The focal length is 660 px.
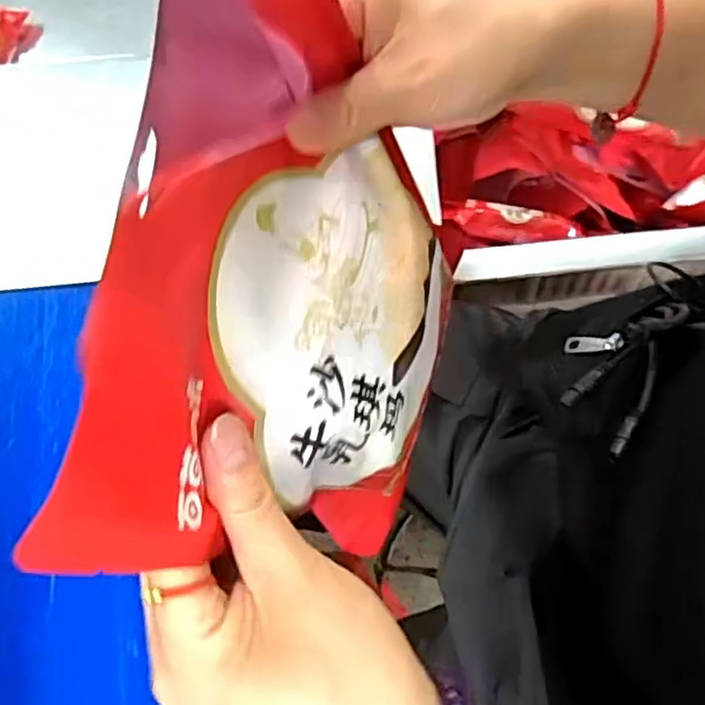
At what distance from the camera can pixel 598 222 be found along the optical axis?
62.4cm

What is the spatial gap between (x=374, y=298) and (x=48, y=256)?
1.576 ft

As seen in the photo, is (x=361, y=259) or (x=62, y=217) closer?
(x=361, y=259)

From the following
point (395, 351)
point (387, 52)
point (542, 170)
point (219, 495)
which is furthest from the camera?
point (542, 170)

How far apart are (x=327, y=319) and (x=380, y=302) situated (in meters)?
0.03

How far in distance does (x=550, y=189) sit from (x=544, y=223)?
42 millimetres

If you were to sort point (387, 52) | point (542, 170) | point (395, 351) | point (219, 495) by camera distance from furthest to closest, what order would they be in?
point (542, 170) > point (395, 351) > point (387, 52) > point (219, 495)

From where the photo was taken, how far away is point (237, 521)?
0.22 metres

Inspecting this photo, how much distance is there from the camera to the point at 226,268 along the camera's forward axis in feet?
0.71

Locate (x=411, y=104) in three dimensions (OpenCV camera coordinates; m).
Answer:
(0.023, -0.096, 0.256)

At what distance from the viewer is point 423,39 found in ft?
0.82

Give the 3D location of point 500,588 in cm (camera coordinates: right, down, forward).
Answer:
(9.8, 15.7, 45.2)

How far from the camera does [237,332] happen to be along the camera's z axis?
0.22 m

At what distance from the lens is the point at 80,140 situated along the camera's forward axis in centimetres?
62.0

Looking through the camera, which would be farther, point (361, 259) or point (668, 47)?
point (668, 47)

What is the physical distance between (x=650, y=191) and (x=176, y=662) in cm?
64.0

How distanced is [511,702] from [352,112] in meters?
0.38

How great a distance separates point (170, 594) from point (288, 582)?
1.47 inches

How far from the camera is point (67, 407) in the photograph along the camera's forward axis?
0.34 meters

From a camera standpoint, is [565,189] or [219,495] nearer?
[219,495]

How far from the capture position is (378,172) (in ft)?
0.88

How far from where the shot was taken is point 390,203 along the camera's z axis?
0.900 feet

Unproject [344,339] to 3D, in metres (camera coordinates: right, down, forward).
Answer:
(-0.003, -0.005, 0.254)
